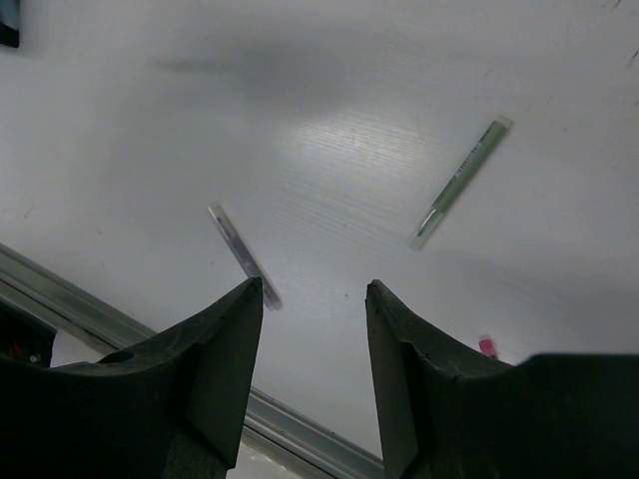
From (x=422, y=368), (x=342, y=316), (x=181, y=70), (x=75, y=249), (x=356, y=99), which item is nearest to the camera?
(x=422, y=368)

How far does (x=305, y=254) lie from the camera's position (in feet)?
1.179

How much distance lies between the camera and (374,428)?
35.9cm

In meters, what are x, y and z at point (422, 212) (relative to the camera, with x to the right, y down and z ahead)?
(0.076, -0.020, 0.314)

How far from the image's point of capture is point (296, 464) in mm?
397

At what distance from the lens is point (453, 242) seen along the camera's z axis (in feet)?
1.013

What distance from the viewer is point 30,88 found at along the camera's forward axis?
466 millimetres

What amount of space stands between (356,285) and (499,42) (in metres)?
0.217

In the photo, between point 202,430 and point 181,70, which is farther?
point 181,70

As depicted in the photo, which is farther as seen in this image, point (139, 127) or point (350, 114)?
point (139, 127)

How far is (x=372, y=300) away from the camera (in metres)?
0.126

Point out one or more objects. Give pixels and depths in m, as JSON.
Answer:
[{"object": "table", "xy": [315, 289], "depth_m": 0.361}]

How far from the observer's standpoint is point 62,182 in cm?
46.9

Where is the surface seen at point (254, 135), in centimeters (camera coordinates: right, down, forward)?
(-6.9, -9.4, 36.2)

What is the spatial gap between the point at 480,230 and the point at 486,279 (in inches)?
1.55

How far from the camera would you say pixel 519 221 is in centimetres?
28.9

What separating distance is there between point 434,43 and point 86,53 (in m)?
0.374

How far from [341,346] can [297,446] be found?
0.414 ft
